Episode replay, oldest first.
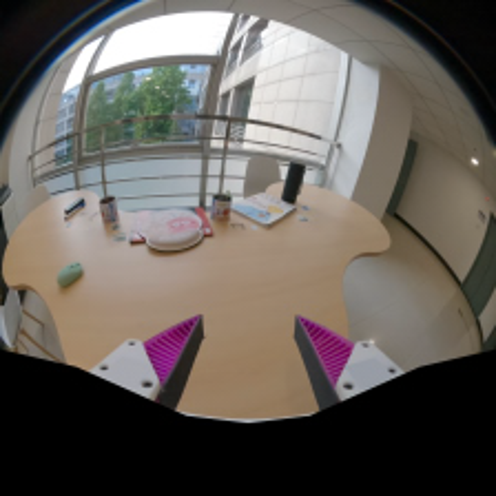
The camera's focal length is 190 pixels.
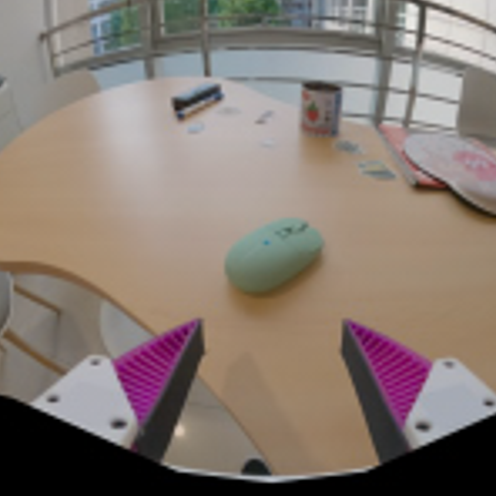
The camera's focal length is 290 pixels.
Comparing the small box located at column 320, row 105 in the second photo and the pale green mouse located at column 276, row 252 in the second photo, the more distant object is the small box.
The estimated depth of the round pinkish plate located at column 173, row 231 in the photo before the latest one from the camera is 58.9 cm.
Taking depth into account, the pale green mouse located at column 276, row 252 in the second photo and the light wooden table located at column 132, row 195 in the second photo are 23.2 cm apart.
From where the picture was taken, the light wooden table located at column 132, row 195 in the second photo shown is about 37.7 cm away.
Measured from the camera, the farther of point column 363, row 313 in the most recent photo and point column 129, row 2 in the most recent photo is point column 129, row 2 in the most recent photo.
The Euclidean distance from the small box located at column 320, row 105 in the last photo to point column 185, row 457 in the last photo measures 110.0 cm.
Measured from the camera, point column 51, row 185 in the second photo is 41.7 cm away.
